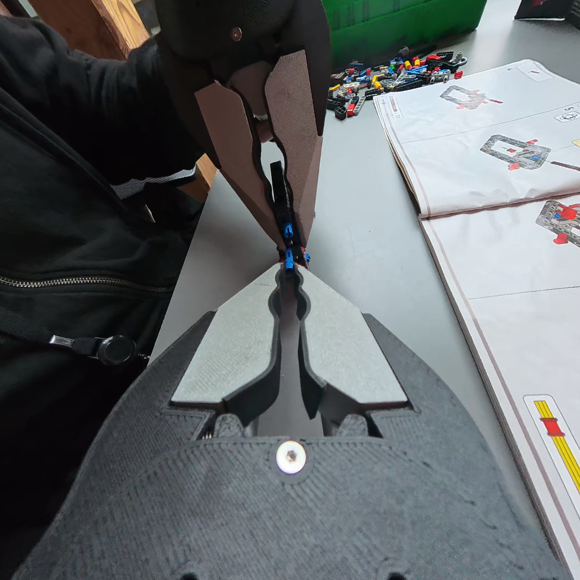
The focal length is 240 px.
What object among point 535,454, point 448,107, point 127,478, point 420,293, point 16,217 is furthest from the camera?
point 448,107

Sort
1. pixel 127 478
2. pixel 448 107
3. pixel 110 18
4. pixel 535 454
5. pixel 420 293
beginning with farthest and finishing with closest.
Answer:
pixel 110 18 > pixel 448 107 > pixel 420 293 > pixel 535 454 > pixel 127 478

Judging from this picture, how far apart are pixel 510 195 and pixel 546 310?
0.106 m

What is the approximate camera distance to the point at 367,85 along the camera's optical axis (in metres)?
0.385

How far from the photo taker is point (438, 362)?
0.516ft

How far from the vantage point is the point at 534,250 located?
6.96 inches

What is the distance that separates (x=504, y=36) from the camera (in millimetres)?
368

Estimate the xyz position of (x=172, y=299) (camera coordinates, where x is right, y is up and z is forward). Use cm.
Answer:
(-11.8, -1.0, 24.4)

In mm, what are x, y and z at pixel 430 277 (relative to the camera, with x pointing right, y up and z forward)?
(110, 10, 191)

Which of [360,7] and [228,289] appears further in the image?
[360,7]

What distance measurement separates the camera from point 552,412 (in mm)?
128

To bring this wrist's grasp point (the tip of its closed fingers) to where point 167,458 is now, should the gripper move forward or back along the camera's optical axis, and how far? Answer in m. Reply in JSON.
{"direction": "back", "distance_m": 0.103}

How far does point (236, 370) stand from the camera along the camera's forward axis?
7.2 cm

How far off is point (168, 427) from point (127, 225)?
32.1cm

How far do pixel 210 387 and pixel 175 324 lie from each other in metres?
0.179

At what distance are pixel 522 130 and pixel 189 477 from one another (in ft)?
1.238

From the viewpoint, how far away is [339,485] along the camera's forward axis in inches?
1.80

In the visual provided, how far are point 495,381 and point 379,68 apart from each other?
50.0 centimetres

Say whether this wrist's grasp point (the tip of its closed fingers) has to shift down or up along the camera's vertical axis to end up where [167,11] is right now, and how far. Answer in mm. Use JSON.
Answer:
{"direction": "up", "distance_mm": 128}

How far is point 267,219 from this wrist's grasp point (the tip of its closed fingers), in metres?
0.033

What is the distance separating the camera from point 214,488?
0.149 feet

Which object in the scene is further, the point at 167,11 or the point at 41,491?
the point at 41,491

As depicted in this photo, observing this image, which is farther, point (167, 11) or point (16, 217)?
point (16, 217)

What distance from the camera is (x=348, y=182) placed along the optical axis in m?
0.276

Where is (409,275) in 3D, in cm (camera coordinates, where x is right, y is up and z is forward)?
(9.6, 1.2, 19.6)

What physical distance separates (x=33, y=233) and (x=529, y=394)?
1.278ft

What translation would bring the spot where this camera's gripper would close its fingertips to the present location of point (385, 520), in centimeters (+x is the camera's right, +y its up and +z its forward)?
(1.7, -5.4, -11.1)
